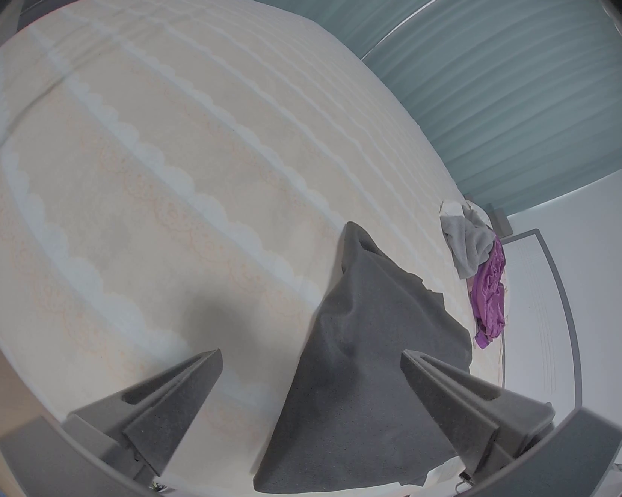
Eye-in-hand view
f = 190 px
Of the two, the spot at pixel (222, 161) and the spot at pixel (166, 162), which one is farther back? The more distant is the spot at pixel (222, 161).
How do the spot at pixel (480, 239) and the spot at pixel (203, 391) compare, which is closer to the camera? The spot at pixel (203, 391).
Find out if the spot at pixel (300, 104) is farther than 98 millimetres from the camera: Yes
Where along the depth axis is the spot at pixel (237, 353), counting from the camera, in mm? I'd say 95 millimetres.
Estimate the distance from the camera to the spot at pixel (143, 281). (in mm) 79 millimetres from the camera.
